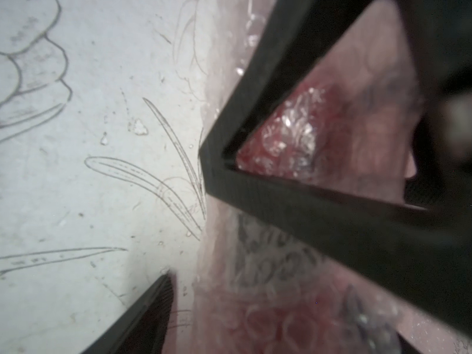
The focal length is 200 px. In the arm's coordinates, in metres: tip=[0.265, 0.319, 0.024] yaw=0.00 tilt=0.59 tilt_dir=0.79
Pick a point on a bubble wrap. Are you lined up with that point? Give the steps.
Bubble wrap: pixel (333, 306)
Spot straight below the gripper: (236, 267)
Gap right in the picture ~ 0.025 m
Gap up in the picture ~ 0.001 m
Picture right, in the arm's axes = (cos(yaw), sin(yaw)) = (cos(0.00), sin(0.00)) = (1.000, 0.000)
Picture up, in the arm's axes = (-sin(yaw), cos(yaw)) = (0.000, 1.000)
Move = gap right * picture right + gap up * picture up = 0.025 * (1.000, 0.000) + 0.001 * (0.000, 1.000) = (0.025, 0.001) m
Target = tip + move = (0.265, 0.319) + (0.025, 0.001) = (0.290, 0.320) m
Length of the move = sqrt(0.025**2 + 0.001**2) = 0.025 m
Lined up (within 0.02 m)? 0.025 >= 0.02, so no
